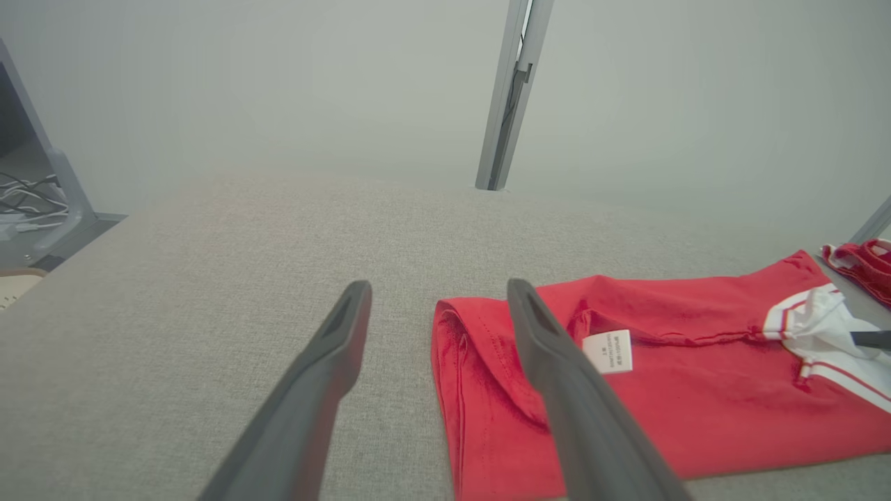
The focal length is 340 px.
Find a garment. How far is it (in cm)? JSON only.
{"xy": [738, 408], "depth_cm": 21.9}
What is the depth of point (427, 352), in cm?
23.3
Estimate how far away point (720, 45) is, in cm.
60.7
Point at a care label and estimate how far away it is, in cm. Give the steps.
Position in the image: (608, 345)
Opposite edges: (605, 333), (609, 373)
Size in pixels = √((609 - 605)² + (373 - 333)²) = 40 px
Physical size ≈ 2.4 cm
Depth = focal length × physical size / size in pixels = 340 × 2.4 / 40 = 20.4 cm
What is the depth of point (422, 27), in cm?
59.5
